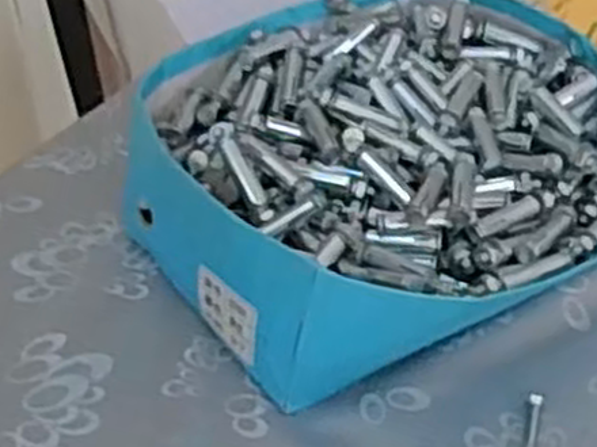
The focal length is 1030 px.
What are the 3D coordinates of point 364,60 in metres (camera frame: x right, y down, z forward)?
(0.041, -0.102, 0.648)

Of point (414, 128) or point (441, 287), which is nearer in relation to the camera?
point (441, 287)

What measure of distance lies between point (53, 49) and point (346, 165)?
86.1cm

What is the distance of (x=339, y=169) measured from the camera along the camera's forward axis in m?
0.579

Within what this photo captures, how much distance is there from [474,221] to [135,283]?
0.212m

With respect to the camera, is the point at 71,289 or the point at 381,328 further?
the point at 71,289

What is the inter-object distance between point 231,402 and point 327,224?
4.34 inches

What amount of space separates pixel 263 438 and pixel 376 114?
20.3 cm

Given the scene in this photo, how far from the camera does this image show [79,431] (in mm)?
548

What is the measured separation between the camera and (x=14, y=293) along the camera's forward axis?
0.617 m

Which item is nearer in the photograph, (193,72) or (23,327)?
(23,327)

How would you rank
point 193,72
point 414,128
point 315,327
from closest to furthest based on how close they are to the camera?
point 315,327
point 414,128
point 193,72

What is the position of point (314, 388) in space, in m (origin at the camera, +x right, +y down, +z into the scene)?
(0.008, 0.087, 0.541)

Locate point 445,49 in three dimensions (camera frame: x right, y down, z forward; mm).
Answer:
(94, -111, 662)

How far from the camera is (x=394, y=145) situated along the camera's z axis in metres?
0.590

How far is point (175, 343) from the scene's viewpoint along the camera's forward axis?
590 millimetres

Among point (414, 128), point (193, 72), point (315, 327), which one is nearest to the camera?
point (315, 327)

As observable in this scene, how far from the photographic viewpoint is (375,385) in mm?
560

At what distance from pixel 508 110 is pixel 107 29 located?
0.837m

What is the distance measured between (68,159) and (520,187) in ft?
1.033

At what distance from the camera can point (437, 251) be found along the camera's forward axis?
1.825 ft

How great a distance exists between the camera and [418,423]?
0.538 m

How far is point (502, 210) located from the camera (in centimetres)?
55.4
